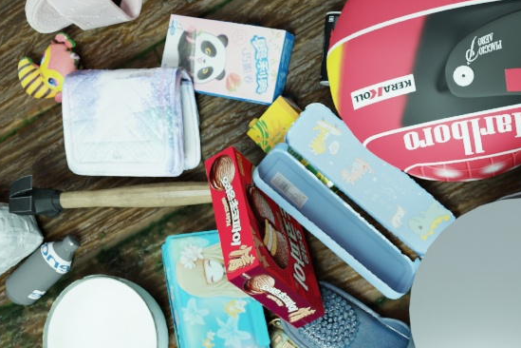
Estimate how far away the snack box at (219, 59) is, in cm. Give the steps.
Endpoints: (164, 47), (288, 69)
Actual size ≈ 14.9 cm
Size in pixels = √((288 − 164)² + (69 − 47)²) = 126 px
Focal length ≈ 870 px
Distance from the camera = focal length × actual size ÷ size in pixels = 870 × 14.9 ÷ 126 = 102.9 cm
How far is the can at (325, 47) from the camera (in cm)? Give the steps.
Endpoints: (334, 10), (321, 85)
Actual size ≈ 8.5 cm
Size in pixels = √((334 − 321)² + (85 − 10)²) = 76 px
Distance from the camera = focal length × actual size ÷ size in pixels = 870 × 8.5 ÷ 76 = 97.3 cm
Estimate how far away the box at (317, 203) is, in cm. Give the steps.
Endpoints: (252, 133), (415, 272)
Actual size ≈ 22.9 cm
Size in pixels = √((415 − 252)² + (272 − 133)²) = 214 px
Distance from the camera = focal length × actual size ÷ size in pixels = 870 × 22.9 ÷ 214 = 93.1 cm
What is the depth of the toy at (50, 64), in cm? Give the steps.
Endpoints: (60, 32), (60, 102)
Actual size ≈ 8.8 cm
Size in pixels = 102 − 32 = 70 px
Distance from the camera = focal length × actual size ÷ size in pixels = 870 × 8.8 ÷ 70 = 109.4 cm
